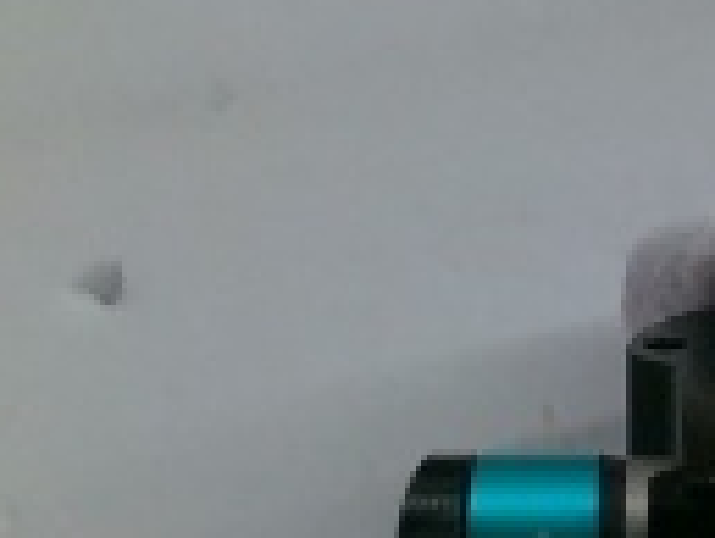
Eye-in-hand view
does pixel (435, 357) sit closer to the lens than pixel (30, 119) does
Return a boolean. true
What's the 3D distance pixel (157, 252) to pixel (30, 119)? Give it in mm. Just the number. 29
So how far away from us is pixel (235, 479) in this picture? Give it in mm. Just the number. 133
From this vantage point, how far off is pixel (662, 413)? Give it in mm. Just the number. 92
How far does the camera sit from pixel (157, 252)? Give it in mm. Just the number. 153
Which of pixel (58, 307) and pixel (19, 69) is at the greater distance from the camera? pixel (19, 69)
